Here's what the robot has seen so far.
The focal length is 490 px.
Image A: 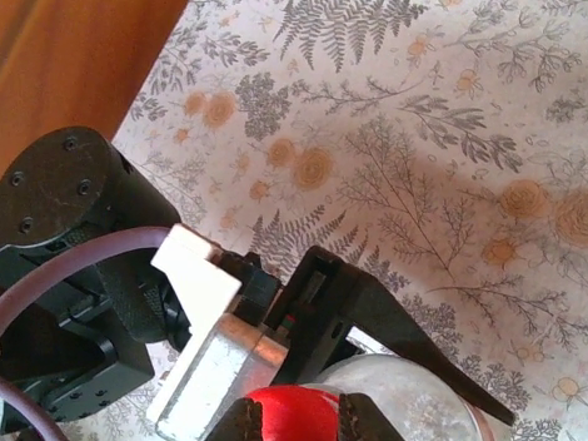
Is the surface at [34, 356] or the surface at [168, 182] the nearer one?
surface at [34, 356]

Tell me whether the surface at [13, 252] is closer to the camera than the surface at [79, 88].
yes

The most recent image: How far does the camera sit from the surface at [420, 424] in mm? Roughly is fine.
156

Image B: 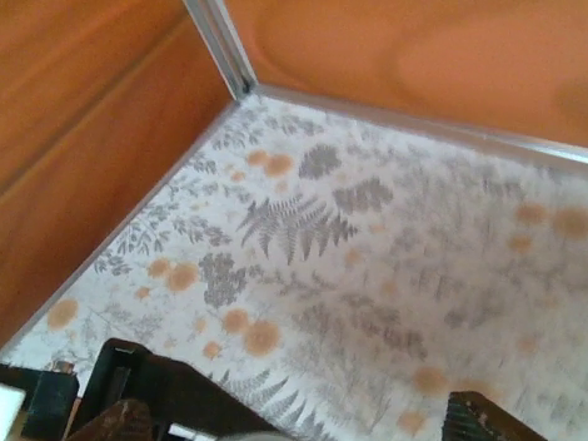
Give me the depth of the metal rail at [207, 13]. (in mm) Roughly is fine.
748

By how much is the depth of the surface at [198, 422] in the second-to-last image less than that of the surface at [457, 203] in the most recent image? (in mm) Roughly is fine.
387

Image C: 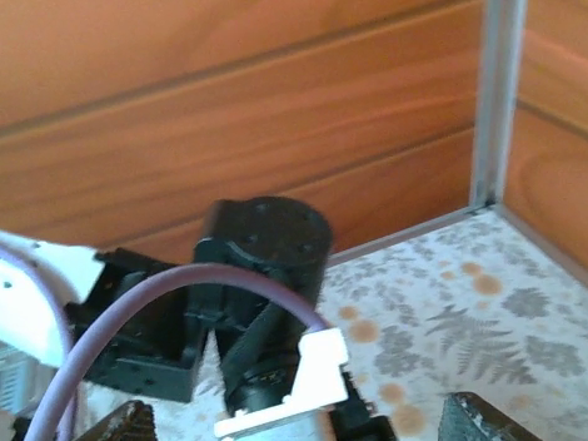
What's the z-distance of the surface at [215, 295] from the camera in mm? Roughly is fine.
261

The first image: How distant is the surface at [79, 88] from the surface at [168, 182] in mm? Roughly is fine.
210

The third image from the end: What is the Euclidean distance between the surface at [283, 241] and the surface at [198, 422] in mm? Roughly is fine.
284

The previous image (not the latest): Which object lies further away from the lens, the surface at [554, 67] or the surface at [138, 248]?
surface at [138, 248]

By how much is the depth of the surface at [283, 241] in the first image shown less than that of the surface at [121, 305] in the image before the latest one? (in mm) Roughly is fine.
174

